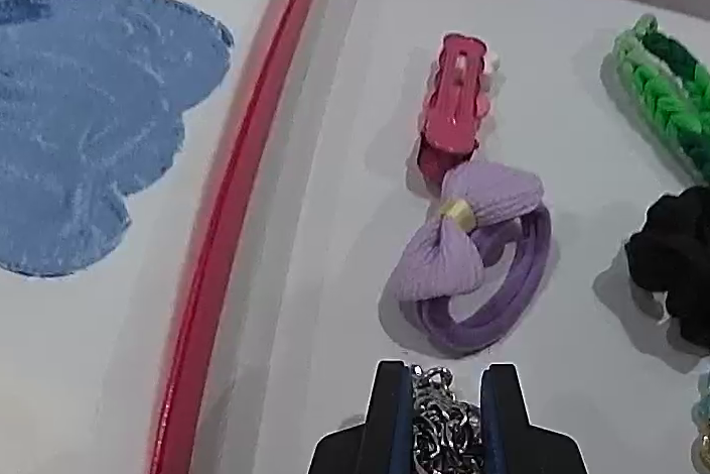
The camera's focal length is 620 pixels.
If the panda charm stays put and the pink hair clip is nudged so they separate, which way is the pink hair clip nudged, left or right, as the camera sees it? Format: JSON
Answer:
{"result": "left"}
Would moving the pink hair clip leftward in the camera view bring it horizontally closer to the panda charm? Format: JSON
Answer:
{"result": "no"}
